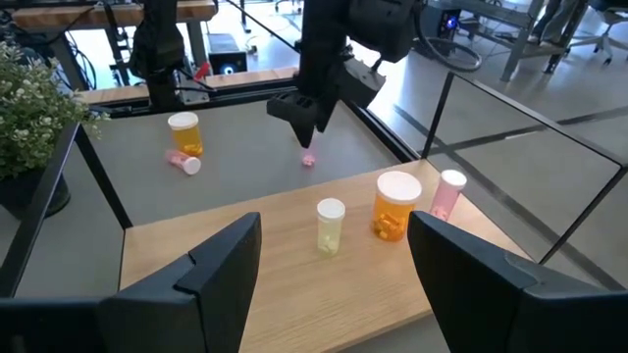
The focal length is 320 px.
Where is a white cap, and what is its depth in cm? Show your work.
Position in the image: (399, 187)
Opposite edges: (377, 187), (421, 187)
Size in pixels = 421 - 377 = 44 px
Actual size ~ 4.4 cm
Distance = focal length * actual size / size in pixels = 320 * 4.4 / 44 = 32.0 cm
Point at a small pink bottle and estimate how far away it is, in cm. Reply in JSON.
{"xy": [186, 162], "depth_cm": 50.2}
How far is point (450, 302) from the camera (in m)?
0.084
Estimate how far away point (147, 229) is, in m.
0.355
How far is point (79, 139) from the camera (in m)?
0.285
